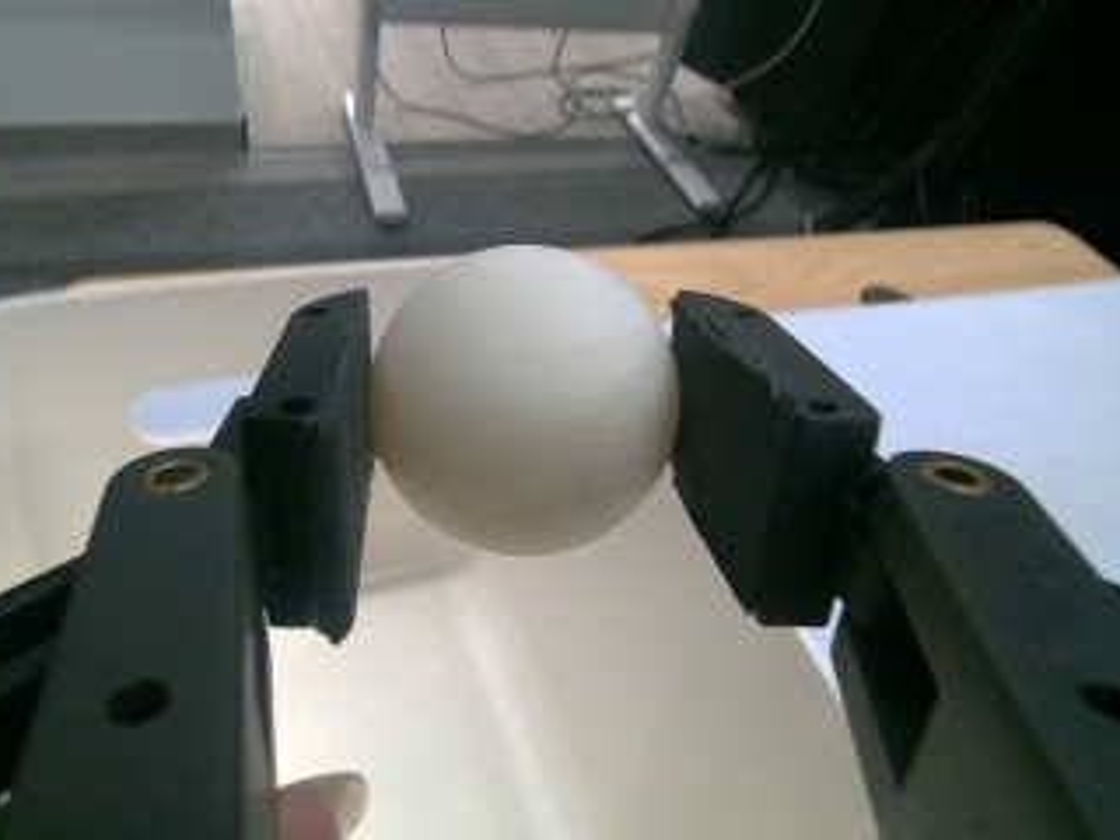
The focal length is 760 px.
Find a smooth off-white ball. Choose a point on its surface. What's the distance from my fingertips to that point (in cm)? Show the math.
Where the fingertips would meet: at (505, 387), depth ≈ 10.8 cm
Smooth off-white ball: at (526, 376), depth ≈ 10.1 cm
Forward = object depth - fingertip depth = 10.1 - 10.8 = -0.7 cm
Right of the fingertips ≈ 0.3 cm
Down from the fingertips ≈ -0.1 cm
Straight-line distance = sqrt(forward^2 + right^2 + down^2) = sqrt((-0.7)^2 + 0.3^2 + (-0.1)^2) = 0.8 cm
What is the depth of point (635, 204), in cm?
188.3
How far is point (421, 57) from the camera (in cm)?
222.6
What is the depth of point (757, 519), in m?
0.09
